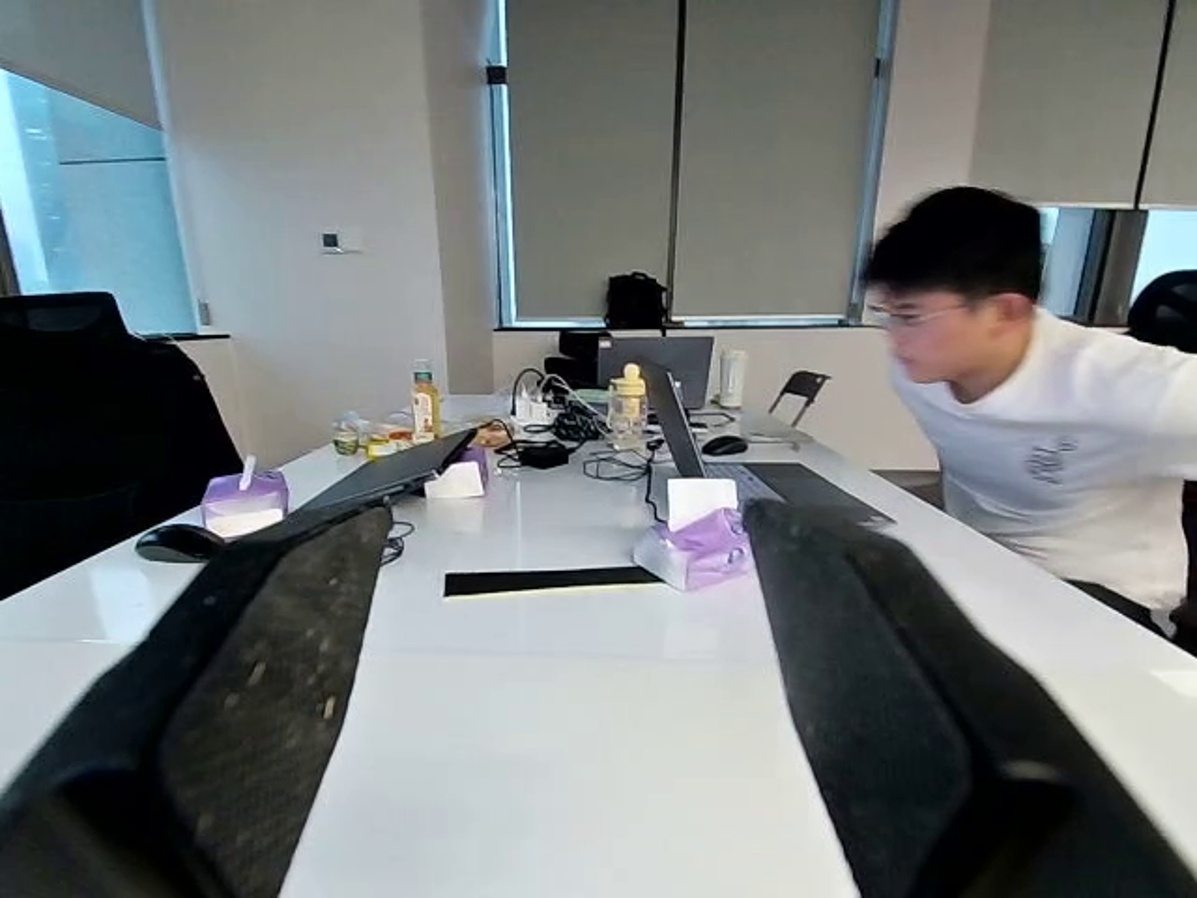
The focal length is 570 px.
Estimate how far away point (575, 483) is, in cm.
100.3
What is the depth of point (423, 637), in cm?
53.0
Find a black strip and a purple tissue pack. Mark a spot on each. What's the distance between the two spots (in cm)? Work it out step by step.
Black strip: at (554, 580), depth ~ 63.7 cm
Purple tissue pack: at (689, 550), depth ~ 61.9 cm
Offset in the image plane ~ 15.2 cm
Depth offset = 63.7 - 61.9 = 1.8 cm
Total distance = sqrt(offset in the image plane**2 + depth offset**2) = sqrt(15.2**2 + 1.8**2) = 15.3 cm
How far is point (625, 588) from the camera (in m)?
0.621
